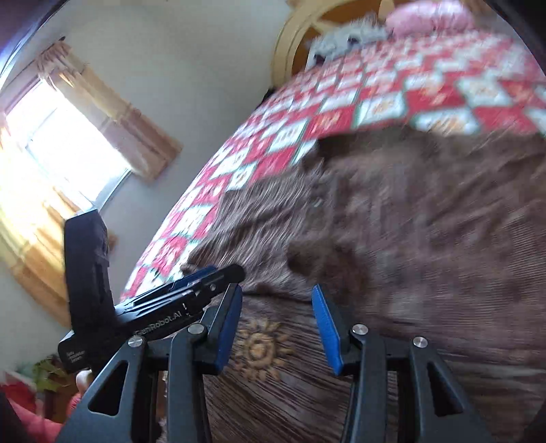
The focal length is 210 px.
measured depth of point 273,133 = 45 cm
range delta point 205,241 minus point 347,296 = 16 cm
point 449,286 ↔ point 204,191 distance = 55 cm
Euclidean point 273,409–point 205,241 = 23 cm
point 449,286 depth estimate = 8 cm
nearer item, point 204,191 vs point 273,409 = point 273,409
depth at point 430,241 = 10 cm
